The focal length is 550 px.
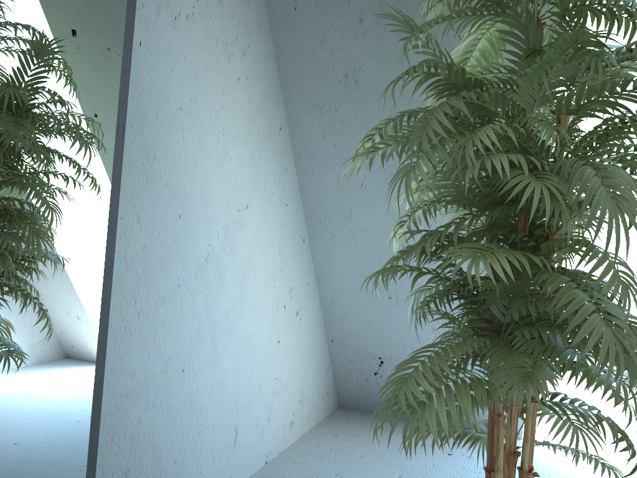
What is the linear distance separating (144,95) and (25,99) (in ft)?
1.29

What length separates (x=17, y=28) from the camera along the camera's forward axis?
1191mm

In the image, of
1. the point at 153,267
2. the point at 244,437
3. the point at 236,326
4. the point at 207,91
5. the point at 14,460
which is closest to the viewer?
the point at 14,460

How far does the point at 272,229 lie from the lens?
244cm

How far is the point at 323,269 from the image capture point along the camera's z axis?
2950 millimetres

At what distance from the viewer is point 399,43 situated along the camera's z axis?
2.15 m

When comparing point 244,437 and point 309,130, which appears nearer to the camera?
point 244,437

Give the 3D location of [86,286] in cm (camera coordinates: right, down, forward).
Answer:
(-60, 12, 143)

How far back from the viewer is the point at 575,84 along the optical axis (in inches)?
59.0

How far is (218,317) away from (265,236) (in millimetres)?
474

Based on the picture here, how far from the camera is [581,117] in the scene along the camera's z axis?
136cm

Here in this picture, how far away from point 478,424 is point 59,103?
1.40 meters

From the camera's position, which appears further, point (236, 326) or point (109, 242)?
point (236, 326)

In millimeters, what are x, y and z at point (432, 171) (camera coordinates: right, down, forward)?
(264, -156, 1277)

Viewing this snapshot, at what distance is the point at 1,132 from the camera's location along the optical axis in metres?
1.17

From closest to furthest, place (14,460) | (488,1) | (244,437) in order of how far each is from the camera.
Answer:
(14,460) < (488,1) < (244,437)

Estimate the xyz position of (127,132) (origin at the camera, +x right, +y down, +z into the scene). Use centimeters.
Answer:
(-52, -29, 152)

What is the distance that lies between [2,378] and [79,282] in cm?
29

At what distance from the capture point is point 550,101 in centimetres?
146

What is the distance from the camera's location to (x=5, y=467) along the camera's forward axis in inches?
48.7

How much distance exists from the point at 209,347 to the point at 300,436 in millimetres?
1193

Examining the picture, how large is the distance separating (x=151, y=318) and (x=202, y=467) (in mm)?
691

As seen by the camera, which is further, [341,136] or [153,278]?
[341,136]
